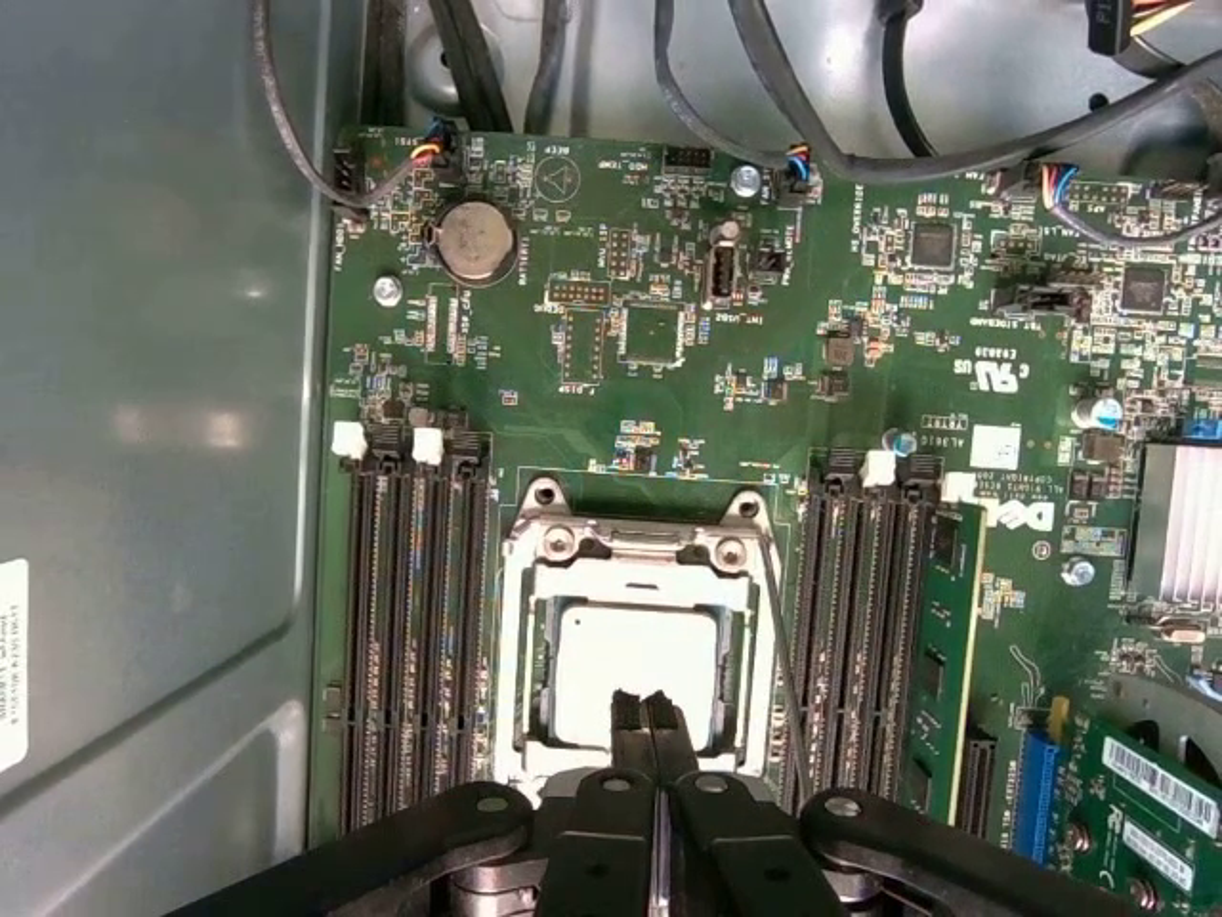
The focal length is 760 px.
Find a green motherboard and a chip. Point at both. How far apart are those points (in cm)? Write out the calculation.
Green motherboard: pixel (663, 333), depth ≈ 20.8 cm
Chip: pixel (930, 237), depth ≈ 20.5 cm
Gap across the image ≈ 7.7 cm
Depth gap = 20.8 - 20.5 = 0.3 cm
Distance = sqrt(gap across the image^2 + depth gap^2) = sqrt(7.7^2 + 0.3^2) = 7.7 cm
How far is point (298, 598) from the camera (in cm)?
20.6
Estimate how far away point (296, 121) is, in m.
0.185
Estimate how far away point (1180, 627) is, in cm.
21.0
